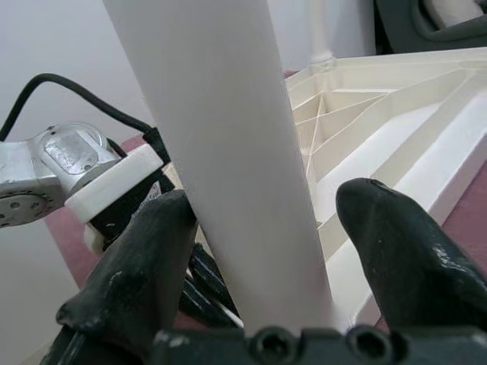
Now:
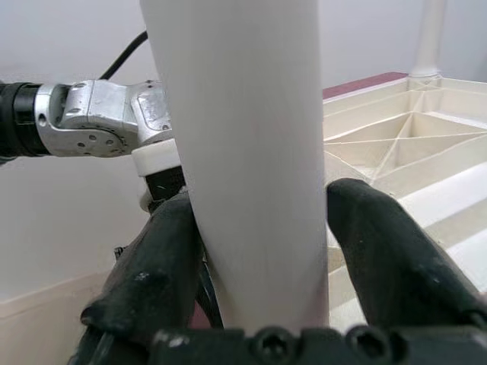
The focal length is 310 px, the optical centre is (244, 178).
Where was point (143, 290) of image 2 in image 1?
on the gripper
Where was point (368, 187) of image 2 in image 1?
on the gripper
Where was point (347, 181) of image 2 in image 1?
on the gripper
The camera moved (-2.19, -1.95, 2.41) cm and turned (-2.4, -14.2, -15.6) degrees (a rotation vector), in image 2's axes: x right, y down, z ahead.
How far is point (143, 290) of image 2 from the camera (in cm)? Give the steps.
Match in image 1: it moves with the camera, so can't triangulate
Depth by eye ≈ 6.1 cm
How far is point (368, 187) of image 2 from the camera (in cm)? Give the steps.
Match in image 1: it moves with the camera, so can't triangulate
Depth by eye ≈ 8.5 cm
